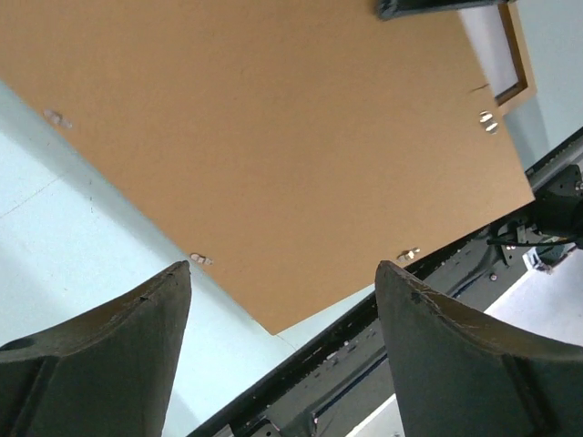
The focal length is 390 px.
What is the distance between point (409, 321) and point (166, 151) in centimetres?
26.8

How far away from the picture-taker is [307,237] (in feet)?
1.235

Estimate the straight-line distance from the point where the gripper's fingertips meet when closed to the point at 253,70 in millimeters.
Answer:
194

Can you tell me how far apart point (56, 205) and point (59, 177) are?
0.084ft

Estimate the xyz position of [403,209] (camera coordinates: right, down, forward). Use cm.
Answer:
(10.3, -0.8, 36.4)

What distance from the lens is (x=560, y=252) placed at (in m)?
0.654

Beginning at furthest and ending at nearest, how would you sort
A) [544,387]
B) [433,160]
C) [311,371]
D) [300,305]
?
[311,371]
[300,305]
[433,160]
[544,387]

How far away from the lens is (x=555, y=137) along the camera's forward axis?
0.620m

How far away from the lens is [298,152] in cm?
33.0

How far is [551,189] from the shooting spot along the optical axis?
24.24 inches

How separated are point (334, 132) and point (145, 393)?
0.262 meters

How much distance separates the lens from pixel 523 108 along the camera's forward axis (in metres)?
0.579

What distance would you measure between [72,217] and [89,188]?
0.032 m

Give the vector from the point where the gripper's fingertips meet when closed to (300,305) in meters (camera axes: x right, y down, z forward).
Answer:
(0.013, 0.075, 0.274)

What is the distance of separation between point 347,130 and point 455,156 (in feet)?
0.317

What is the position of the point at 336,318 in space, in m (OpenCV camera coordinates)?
(0.057, 0.128, 0.502)

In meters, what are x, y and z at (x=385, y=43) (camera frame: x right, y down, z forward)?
(0.069, -0.128, 0.286)

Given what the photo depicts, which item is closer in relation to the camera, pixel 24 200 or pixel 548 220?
pixel 24 200

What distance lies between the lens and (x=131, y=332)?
9.1cm

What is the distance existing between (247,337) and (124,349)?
1.262ft

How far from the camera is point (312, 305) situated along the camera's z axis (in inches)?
16.69

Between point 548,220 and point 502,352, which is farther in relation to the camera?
point 548,220

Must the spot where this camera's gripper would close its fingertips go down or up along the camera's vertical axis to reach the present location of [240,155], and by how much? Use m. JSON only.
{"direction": "up", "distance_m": 0.072}

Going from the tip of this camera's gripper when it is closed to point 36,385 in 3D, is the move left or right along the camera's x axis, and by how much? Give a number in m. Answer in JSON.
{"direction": "left", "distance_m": 0.034}

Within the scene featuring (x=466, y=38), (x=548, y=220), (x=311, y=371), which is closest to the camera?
(x=466, y=38)

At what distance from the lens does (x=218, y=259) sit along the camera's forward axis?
0.385 metres

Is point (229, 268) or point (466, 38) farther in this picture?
point (229, 268)
